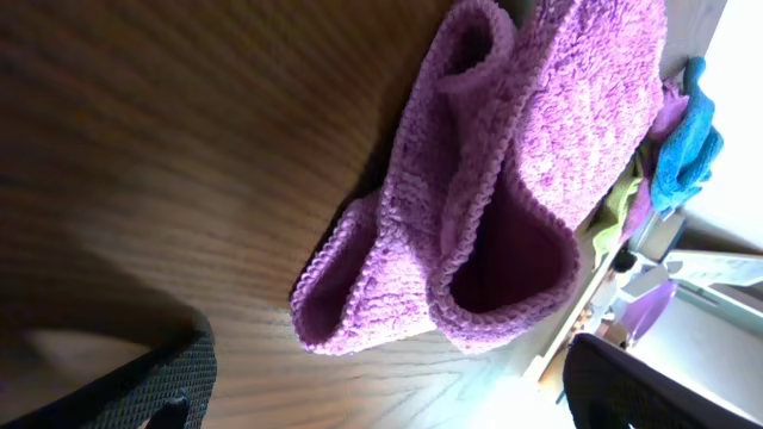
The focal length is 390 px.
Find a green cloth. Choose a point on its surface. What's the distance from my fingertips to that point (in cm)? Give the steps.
Where the fingertips would meet: at (380, 352), depth ≈ 9.5 cm
Green cloth: at (605, 228), depth ≈ 47.9 cm
Forward = object depth − fingertip depth = 47.9 − 9.5 = 38.4 cm
Right of the fingertips ≈ 27.5 cm
Down from the fingertips ≈ -1.8 cm
Total distance = √(forward² + right² + down²) = √(38.4² + 27.5² + (-1.8)²) = 47.3 cm
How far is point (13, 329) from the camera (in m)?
0.064
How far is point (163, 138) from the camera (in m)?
0.067
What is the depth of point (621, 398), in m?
0.072
